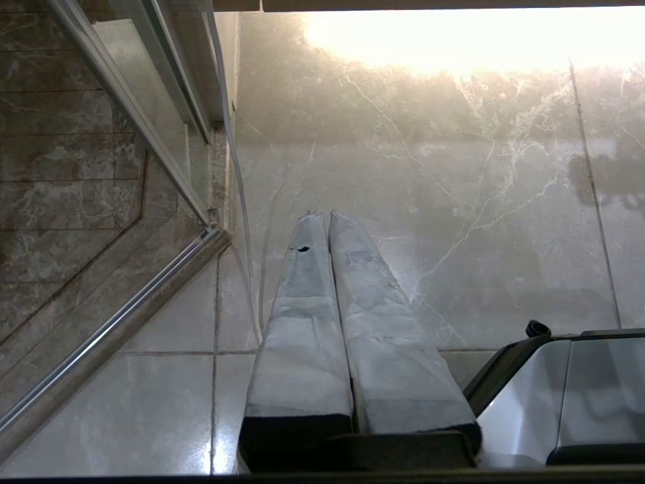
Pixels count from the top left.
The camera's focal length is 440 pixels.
The distance between the lens and point (261, 269) is 64.1 centimeters.
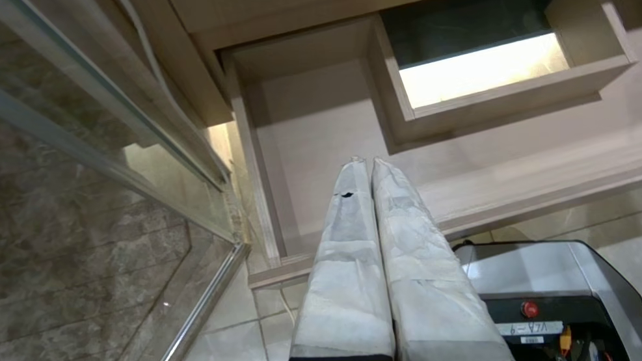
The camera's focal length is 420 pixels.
The distance between the lens and point (46, 13) is 40.6 centimeters.
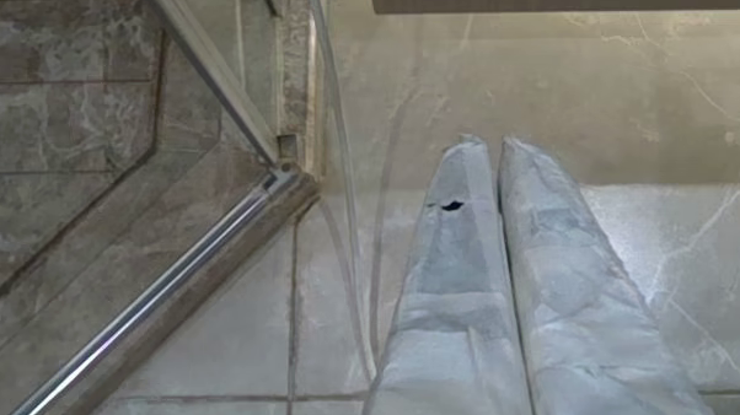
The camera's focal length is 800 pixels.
The distance between the lens and point (261, 205) is 62.4 centimeters.
